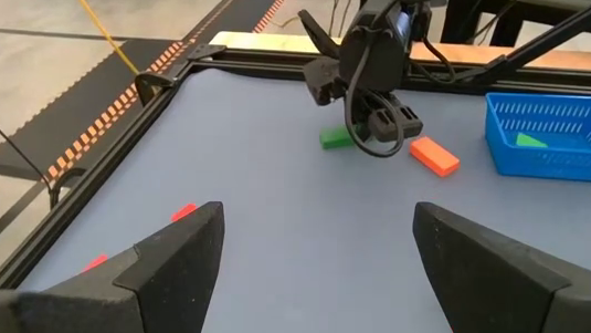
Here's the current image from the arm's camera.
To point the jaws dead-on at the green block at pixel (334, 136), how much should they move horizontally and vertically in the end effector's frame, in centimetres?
5.5 centimetres to the right; 8.5 centimetres down

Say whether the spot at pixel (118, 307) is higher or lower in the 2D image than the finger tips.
lower

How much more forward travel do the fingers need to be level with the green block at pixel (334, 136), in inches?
15.4 inches

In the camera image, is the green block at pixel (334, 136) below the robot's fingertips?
no

